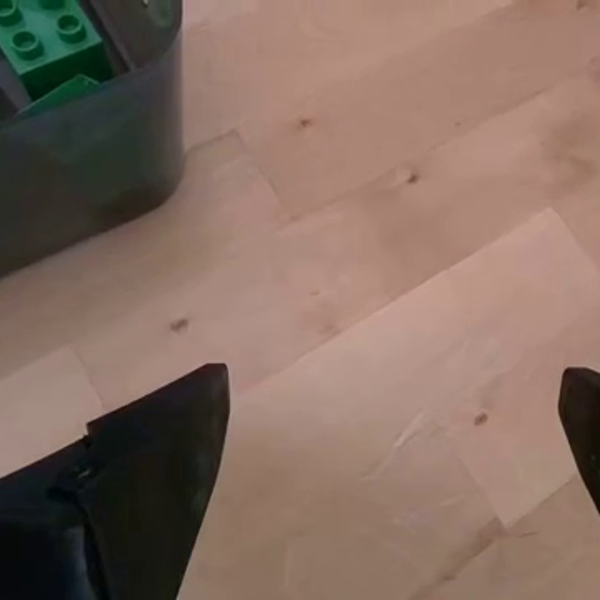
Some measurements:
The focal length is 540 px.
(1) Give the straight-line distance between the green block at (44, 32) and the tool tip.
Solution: 7 in.
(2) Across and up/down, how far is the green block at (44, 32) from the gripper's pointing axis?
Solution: Left by 5 in / up by 3 in.
